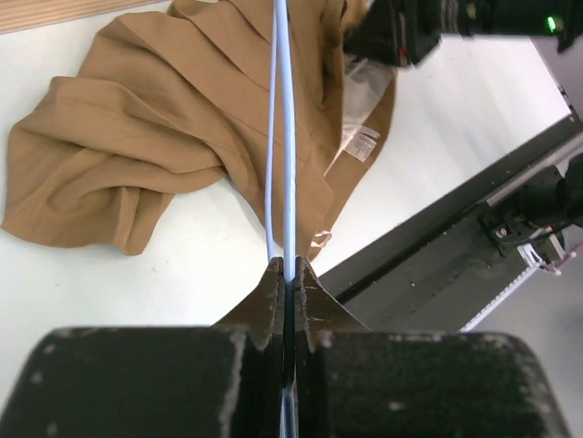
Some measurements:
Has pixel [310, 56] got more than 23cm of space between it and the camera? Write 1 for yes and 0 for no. 1
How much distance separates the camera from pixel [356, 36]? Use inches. 14.4
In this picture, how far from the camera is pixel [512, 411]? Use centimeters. 3.0
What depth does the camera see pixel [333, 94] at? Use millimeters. 440
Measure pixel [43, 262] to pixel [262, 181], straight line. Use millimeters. 222
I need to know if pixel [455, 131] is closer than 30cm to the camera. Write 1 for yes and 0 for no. 0
